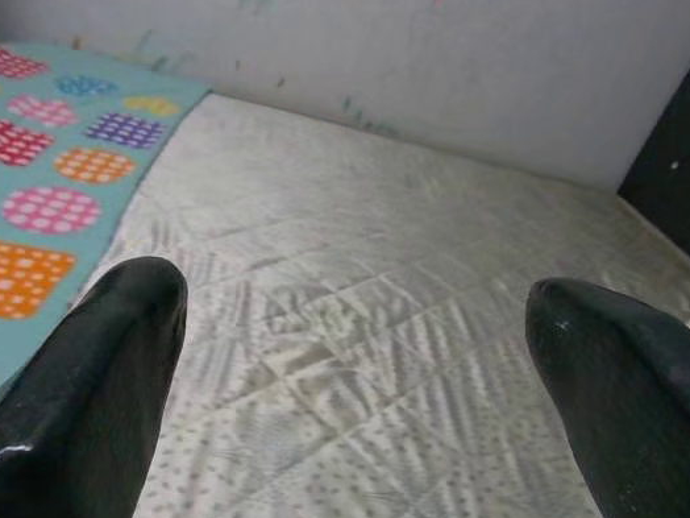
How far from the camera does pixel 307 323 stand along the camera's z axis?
26.91 inches

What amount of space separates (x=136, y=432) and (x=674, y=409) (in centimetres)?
7.1

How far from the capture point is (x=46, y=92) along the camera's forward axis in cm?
101.7

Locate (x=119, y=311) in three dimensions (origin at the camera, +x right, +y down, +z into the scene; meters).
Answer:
(-0.032, 0.008, 0.075)

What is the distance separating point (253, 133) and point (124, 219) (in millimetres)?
470

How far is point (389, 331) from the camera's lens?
2.354 feet

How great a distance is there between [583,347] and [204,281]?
2.145 ft

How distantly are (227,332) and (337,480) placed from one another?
0.717 ft

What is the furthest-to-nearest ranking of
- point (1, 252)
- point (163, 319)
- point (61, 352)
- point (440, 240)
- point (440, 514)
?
point (440, 240)
point (1, 252)
point (440, 514)
point (163, 319)
point (61, 352)

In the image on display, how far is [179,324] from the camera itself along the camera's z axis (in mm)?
97

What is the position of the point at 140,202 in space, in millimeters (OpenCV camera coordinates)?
(-316, -87, 814)

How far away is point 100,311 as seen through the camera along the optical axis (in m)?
0.075

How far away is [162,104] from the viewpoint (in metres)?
1.138

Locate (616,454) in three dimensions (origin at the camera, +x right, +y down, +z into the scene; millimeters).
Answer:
(38, 27, 76)

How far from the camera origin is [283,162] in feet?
3.556

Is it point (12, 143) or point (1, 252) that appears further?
point (12, 143)

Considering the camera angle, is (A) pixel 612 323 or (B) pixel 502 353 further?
(B) pixel 502 353

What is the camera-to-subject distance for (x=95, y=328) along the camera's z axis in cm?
7.1

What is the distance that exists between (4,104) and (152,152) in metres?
0.272

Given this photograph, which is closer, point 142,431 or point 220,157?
point 142,431

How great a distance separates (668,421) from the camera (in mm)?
66

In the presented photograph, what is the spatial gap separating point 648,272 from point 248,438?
0.967 meters

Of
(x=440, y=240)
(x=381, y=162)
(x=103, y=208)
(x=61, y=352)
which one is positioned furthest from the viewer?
(x=381, y=162)
